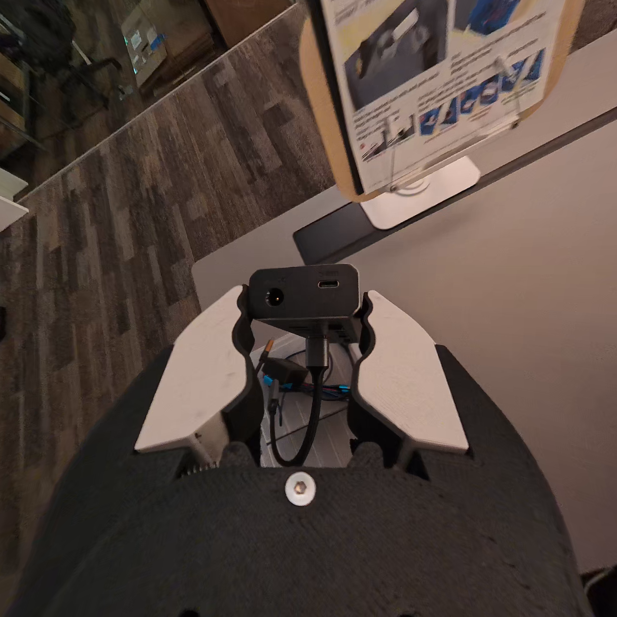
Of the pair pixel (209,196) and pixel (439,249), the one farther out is pixel (209,196).
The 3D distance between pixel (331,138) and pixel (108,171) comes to 256.6 centimetres.
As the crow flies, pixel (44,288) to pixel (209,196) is 148.4 centimetres.
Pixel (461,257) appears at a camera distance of 48.8 centimetres.
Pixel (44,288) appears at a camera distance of 195.8 centimetres.
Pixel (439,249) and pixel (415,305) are 12.1 centimetres apart.
